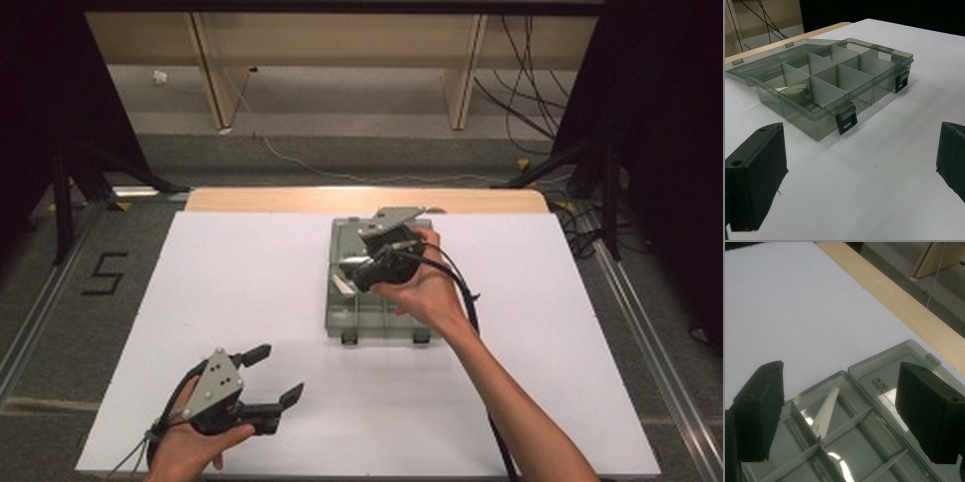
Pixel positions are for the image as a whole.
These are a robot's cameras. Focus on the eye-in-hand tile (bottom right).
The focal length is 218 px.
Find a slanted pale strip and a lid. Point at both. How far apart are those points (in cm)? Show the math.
Slanted pale strip: at (826, 410), depth ≈ 22.5 cm
Lid: at (888, 379), depth ≈ 26.3 cm
Offset across the image ≈ 8.1 cm
Depth offset = 26.3 - 22.5 = 3.8 cm
Total distance = √(offset across the image² + depth offset²) = √(8.1² + 3.8²) = 8.9 cm
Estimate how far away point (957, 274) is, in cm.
167.4
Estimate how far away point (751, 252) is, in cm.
40.3
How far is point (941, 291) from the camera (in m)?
1.522
